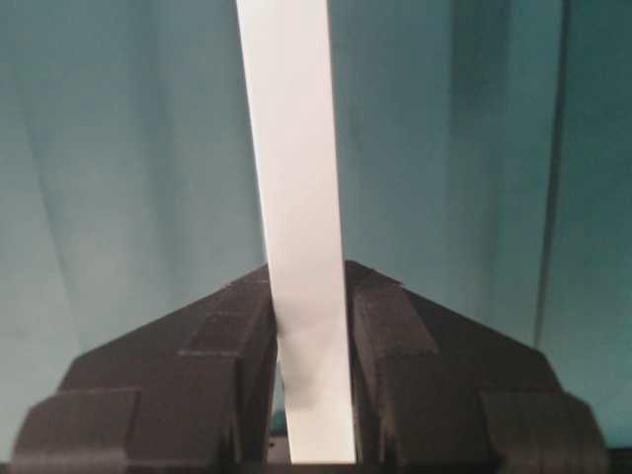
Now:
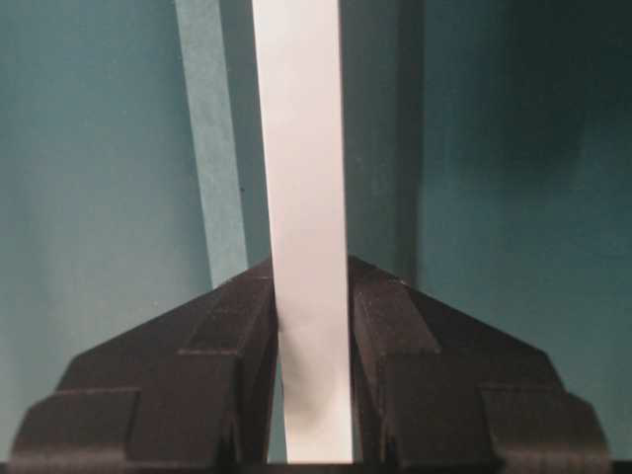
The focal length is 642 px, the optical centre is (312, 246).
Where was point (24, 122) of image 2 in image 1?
[161, 33]
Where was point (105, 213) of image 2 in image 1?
[198, 79]
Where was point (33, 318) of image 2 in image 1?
[159, 137]
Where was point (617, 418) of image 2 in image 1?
[453, 185]
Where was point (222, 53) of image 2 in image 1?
out of view
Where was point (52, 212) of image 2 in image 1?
[172, 79]
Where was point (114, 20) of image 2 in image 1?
out of view
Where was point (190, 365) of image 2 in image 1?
on the gripper
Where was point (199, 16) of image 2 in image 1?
out of view
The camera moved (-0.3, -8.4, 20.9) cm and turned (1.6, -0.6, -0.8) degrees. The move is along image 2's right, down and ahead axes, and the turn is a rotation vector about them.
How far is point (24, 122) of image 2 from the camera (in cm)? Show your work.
Match in image 1: (161, 33)
Lens distortion: small
Without the rotation = (161, 33) rotated by (-1.6, 0.6, 0.8) degrees = (172, 51)
Shift in x = 172 − 24 = 148 px
Pixels from centre = 172 − 312 = -140 px
Depth = (focal length × move right − pixels from centre × move ahead) / shift = (642 × (-0.3) − (-140) × 20.9) / 148 = (-192.6 − (-2926)) / 148 = 2733.4 / 148 = 18.5 cm
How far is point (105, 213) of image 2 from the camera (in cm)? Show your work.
Match in image 1: (198, 79)
Lens distortion: small
Without the rotation = (198, 79) rotated by (-1.6, 0.6, 0.8) degrees = (208, 97)
Shift in y = 97 − 213 = -116 px
Pixels from centre = 97 − 246 = -149 px
Depth = (focal length × move down − pixels from centre × move ahead) / shift = (642 × (-8.4) − (-149) × 20.9) / (-116) = (-5392.8 − (-3114.1)) / (-116) = -2278.7 / (-116) = 19.6 cm
